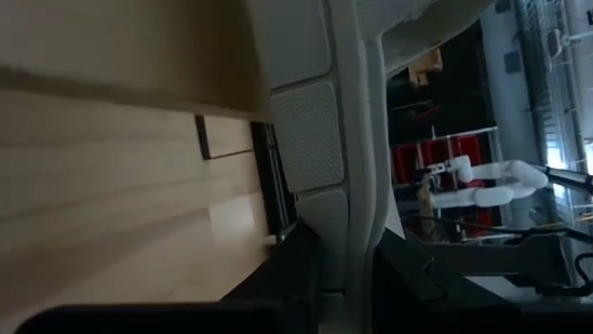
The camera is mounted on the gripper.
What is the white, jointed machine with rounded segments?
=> It is a robot arm.
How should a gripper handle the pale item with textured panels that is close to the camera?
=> Hold it firmly but without crushing it, and move it slowly so that it doesn't twist or slip.
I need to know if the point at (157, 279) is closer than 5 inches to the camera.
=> No
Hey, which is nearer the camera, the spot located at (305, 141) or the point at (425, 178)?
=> The spot located at (305, 141)
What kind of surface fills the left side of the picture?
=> A pale wooden surface
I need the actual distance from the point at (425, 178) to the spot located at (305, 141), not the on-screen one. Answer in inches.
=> 89.4 inches
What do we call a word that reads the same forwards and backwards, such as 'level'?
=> A word that reads the same both ways is called a palindrome.
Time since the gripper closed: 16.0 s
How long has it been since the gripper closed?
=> 16.0 s
